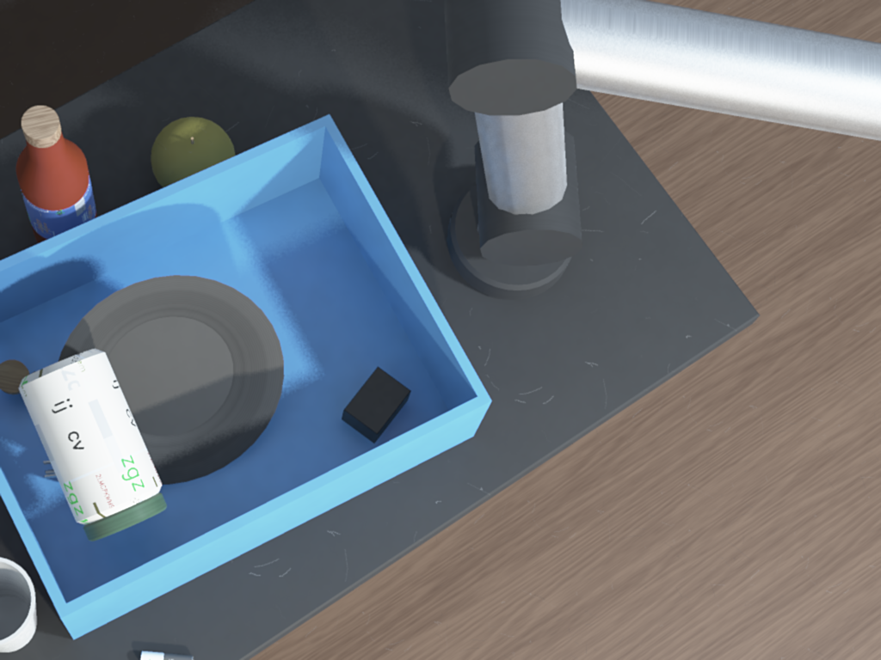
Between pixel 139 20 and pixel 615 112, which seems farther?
pixel 615 112

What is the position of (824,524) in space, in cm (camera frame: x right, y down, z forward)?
(56.6, 28.7, 253.2)

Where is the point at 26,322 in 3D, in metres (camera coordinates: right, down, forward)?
(-0.379, -0.007, 1.571)

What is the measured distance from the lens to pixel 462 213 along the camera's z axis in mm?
1620

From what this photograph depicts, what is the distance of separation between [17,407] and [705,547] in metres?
1.248

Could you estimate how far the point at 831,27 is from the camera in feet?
9.181

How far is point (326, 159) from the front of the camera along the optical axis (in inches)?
62.59

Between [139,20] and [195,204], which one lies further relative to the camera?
[139,20]

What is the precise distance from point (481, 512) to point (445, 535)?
0.063 metres

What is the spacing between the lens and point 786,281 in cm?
264.7

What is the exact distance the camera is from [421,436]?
1461mm

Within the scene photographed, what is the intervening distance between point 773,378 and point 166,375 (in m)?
1.320

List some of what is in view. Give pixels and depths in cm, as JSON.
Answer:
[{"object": "block", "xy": [376, 405], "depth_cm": 154.9}, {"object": "cylinder", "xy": [12, 375], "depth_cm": 151.7}]

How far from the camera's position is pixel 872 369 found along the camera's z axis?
8.590 feet

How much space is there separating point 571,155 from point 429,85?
0.223 m

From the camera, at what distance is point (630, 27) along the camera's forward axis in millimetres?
1217

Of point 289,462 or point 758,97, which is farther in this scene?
point 289,462

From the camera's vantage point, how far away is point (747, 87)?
1238 millimetres
